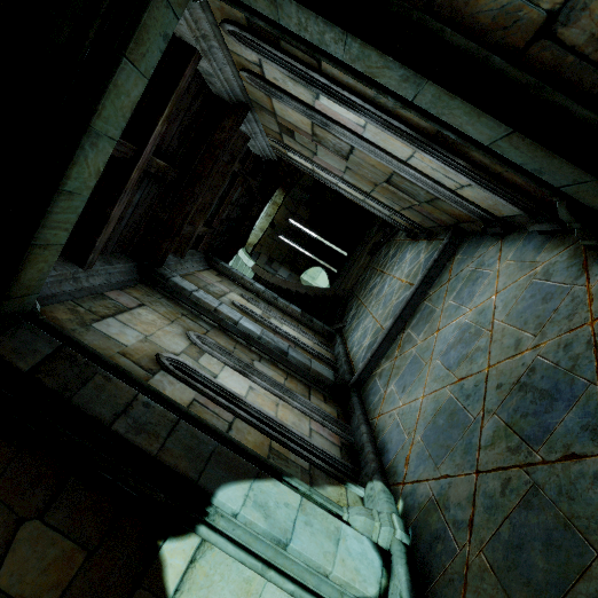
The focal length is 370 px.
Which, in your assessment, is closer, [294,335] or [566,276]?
[566,276]

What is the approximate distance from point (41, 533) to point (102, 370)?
1.09m

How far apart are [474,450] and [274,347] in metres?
3.45

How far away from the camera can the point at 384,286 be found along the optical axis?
8413 mm

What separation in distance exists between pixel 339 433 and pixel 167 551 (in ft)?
8.47

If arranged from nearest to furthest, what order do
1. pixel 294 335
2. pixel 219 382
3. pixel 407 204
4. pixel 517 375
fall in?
pixel 517 375 → pixel 219 382 → pixel 407 204 → pixel 294 335

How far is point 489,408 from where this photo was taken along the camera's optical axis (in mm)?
3086

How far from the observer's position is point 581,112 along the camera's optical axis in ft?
6.86

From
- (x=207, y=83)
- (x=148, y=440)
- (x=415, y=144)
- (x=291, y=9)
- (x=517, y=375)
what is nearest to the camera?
(x=291, y=9)

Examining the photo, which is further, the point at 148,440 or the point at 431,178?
the point at 431,178

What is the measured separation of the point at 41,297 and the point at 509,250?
495cm

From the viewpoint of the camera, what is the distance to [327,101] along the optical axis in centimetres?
377

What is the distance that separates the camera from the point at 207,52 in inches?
156

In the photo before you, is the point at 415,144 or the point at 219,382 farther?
the point at 219,382

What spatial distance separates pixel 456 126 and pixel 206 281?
6.16m

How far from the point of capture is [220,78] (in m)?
4.63

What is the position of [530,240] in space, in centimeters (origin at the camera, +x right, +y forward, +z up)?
(237, 390, 62)

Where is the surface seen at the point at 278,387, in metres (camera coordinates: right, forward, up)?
(-0.29, 5.01, -1.18)

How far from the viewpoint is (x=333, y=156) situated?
5761 mm

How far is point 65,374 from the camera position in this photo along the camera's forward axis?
105 inches

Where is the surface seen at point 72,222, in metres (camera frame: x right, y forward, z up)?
(-1.81, 2.79, 0.61)

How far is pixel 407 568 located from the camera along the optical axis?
2.79 metres

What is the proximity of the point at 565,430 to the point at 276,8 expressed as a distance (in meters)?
3.28
